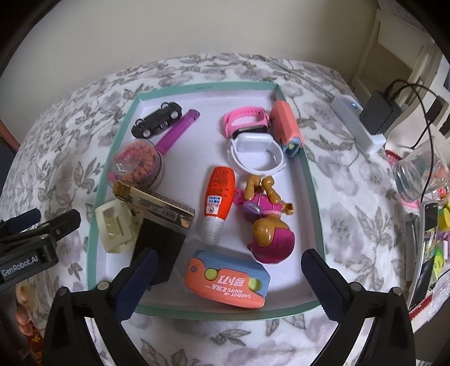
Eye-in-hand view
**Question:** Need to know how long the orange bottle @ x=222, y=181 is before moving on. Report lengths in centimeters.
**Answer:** 8

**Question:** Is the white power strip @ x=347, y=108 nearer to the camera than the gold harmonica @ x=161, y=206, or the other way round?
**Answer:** gold harmonica

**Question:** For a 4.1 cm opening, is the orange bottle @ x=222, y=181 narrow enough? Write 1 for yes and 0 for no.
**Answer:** 1

